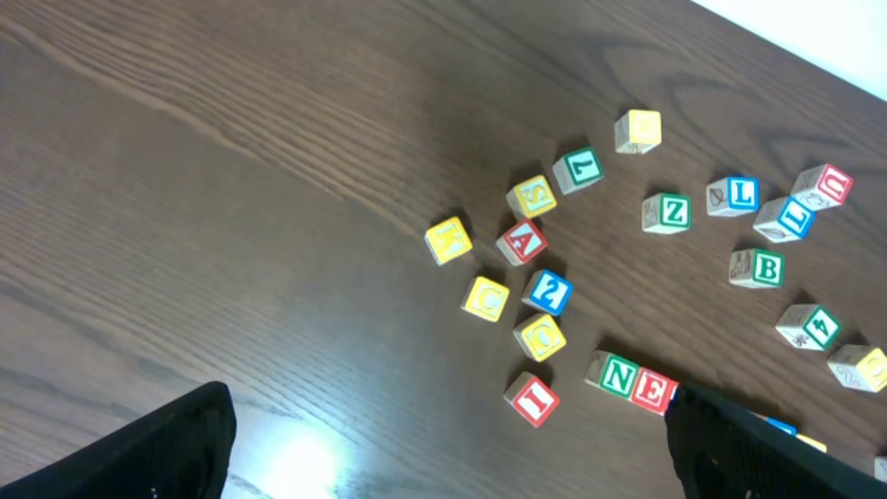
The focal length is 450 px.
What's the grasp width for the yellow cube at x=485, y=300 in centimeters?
3.1cm wide.
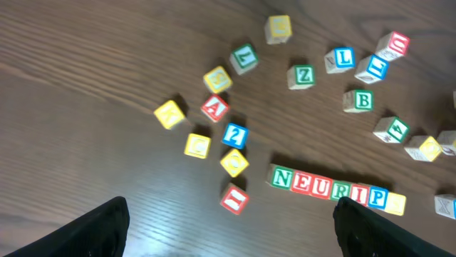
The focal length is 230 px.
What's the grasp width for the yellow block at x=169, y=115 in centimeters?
3.2cm wide.
